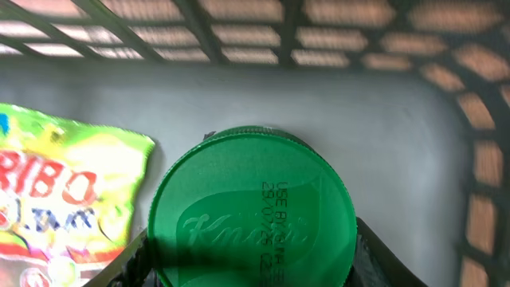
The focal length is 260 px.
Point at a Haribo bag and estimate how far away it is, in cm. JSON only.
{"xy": [73, 162], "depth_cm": 15.2}
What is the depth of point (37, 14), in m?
0.10
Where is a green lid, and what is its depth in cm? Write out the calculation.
Position in the image: (252, 218)
Opposite edges: (151, 206), (352, 206)
Size in the image = 352 − 151 = 201 px
Real size ≈ 5.3 cm
Depth = focal length × real size ÷ size in the image = 260 × 5.3 ÷ 201 = 6.9 cm
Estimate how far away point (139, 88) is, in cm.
16.1
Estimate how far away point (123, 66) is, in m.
0.16
